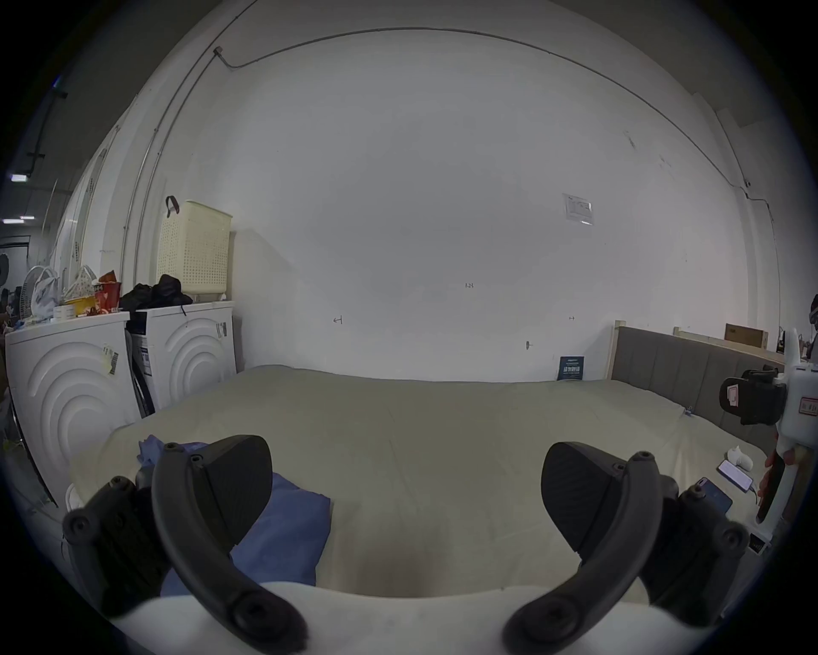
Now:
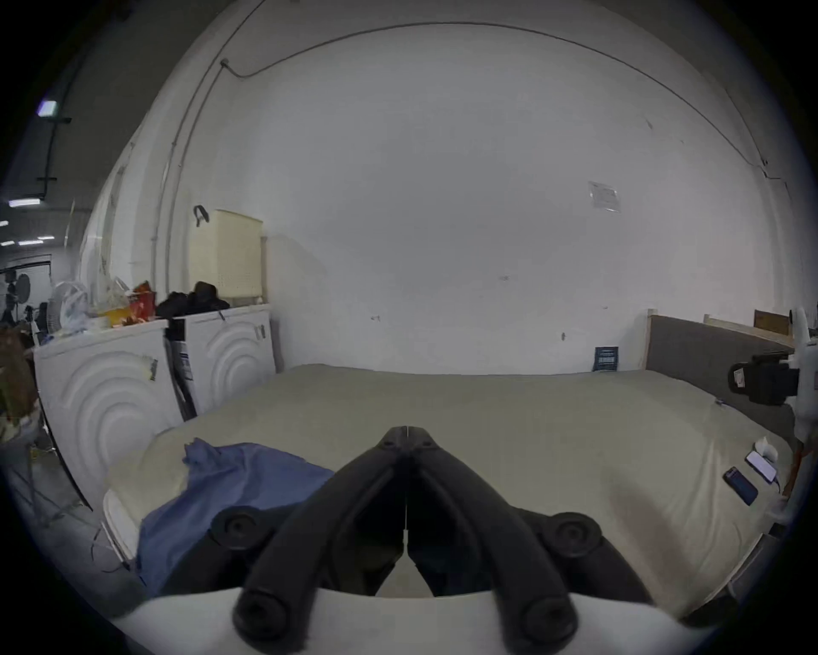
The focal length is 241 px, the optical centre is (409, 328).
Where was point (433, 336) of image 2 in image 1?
[395, 341]
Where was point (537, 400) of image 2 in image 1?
[497, 409]
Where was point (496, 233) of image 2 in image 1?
[464, 240]
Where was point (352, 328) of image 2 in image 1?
[314, 329]
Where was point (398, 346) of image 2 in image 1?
[360, 349]
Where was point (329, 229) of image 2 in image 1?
[297, 227]
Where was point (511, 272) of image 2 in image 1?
[477, 280]
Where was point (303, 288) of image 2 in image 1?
[267, 286]
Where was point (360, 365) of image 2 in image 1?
[320, 367]
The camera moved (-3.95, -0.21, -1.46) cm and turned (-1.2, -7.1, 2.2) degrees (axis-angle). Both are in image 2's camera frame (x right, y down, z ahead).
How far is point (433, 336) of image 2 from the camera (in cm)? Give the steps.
Match in image 1: (395, 341)
Lens distortion: small
Corrected for the turn = (395, 341) rotated by (1.2, 7.1, -2.2) degrees = (425, 336)
Disparity in x = 425 - 433 = -8 px, too small to triangulate
Depth by eye ≈ 118.4 cm
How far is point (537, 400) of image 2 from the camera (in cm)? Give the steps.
Match in image 1: (497, 409)
Lens distortion: too large to triangulate
Depth by eye ≈ 78.6 cm
